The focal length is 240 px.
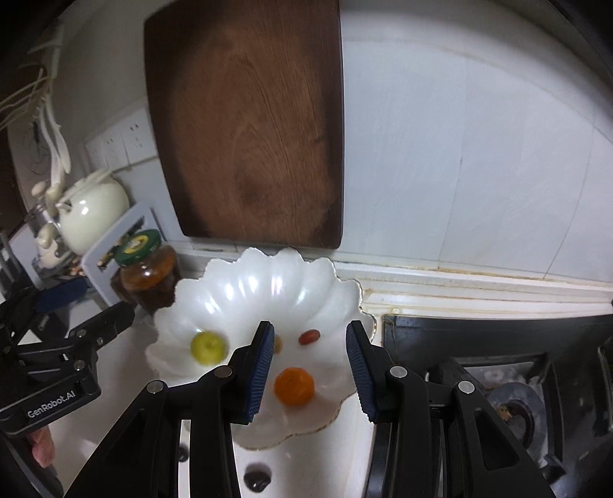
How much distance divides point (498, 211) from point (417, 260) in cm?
15.1

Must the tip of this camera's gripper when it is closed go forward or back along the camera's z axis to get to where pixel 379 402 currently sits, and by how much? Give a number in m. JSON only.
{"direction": "back", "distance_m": 0.063}

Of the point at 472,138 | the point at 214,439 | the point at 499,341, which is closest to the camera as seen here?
the point at 214,439

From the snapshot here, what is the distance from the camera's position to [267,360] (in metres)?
0.10

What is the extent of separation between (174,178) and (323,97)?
9.51 inches

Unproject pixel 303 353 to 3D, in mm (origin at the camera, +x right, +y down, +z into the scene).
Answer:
(-8, 117, 295)

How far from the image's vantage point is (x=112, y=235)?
0.910ft

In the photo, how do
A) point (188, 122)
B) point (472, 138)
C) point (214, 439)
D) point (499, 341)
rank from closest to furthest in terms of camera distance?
point (214, 439), point (472, 138), point (188, 122), point (499, 341)

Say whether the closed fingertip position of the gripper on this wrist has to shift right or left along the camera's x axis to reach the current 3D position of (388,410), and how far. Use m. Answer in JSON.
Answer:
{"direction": "right", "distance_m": 0.025}

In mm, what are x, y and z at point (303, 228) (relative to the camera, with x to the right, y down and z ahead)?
(-8, -45, 303)

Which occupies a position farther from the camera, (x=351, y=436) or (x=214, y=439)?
(x=351, y=436)

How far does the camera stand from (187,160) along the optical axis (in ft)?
0.90

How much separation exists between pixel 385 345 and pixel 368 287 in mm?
106

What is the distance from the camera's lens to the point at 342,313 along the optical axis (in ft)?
1.01

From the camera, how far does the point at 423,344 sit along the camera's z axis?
0.29 meters

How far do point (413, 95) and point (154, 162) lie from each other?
1.306ft

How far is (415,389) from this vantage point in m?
0.06

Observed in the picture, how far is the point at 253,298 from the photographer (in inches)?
14.18

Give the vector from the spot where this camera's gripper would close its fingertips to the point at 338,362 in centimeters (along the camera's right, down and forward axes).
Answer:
(3.4, 8.4, 13.9)

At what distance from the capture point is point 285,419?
0.21 meters

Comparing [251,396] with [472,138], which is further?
[472,138]

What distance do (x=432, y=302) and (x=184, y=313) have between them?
38.7 centimetres

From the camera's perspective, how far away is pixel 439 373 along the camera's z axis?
8.33 inches

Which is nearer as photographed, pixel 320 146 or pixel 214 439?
pixel 214 439

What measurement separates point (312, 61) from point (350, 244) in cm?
25.4

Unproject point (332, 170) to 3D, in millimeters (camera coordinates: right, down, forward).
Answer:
(25, -102, 246)

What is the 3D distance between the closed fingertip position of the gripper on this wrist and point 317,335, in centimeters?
18.0
